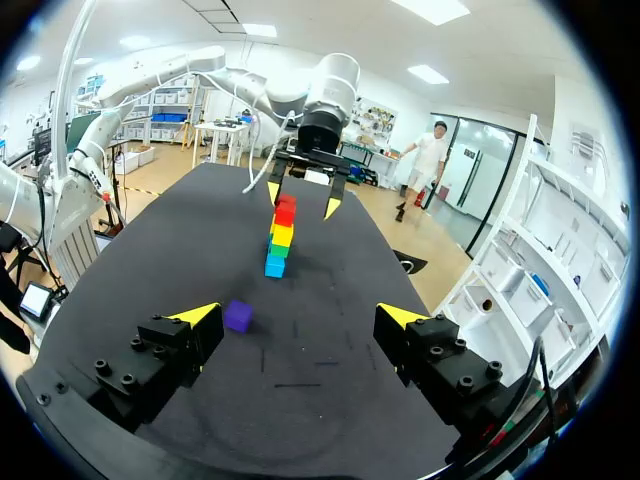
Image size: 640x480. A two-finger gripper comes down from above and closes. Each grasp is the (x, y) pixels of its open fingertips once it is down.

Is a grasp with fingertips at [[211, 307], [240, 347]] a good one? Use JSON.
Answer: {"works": false, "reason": "slips"}

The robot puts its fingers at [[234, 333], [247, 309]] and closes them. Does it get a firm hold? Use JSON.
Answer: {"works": true}

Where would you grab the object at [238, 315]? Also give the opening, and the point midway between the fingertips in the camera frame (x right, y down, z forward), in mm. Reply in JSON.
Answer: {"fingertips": [[221, 313], [257, 326]], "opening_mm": 53, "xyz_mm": [-92, 119, 263]}

